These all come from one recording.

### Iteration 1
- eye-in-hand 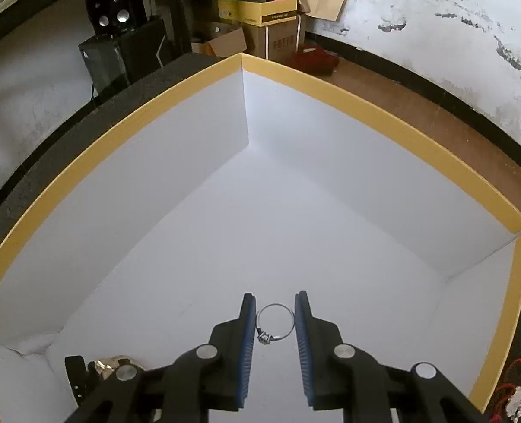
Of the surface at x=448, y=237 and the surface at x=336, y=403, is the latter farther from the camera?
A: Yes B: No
B: No
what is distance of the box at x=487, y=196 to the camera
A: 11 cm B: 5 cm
A: 11 cm
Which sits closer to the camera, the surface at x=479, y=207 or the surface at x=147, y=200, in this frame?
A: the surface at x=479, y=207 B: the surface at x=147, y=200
A: the surface at x=479, y=207

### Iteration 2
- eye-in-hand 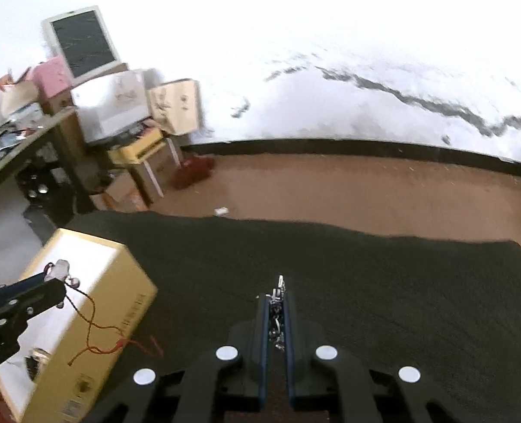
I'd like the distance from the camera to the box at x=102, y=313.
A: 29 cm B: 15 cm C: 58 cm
A: 29 cm
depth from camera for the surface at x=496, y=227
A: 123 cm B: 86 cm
B: 86 cm
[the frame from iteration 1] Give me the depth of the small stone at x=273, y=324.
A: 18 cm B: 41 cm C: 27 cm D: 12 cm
A: 18 cm
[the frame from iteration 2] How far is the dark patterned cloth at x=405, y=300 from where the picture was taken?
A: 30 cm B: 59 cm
A: 30 cm
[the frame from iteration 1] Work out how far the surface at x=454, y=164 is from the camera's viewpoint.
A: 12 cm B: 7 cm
A: 12 cm
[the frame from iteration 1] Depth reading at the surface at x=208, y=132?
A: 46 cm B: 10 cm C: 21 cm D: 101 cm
C: 21 cm
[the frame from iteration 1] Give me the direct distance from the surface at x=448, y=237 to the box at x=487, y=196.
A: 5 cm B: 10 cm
A: 5 cm
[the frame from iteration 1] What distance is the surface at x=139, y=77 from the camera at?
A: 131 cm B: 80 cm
B: 80 cm
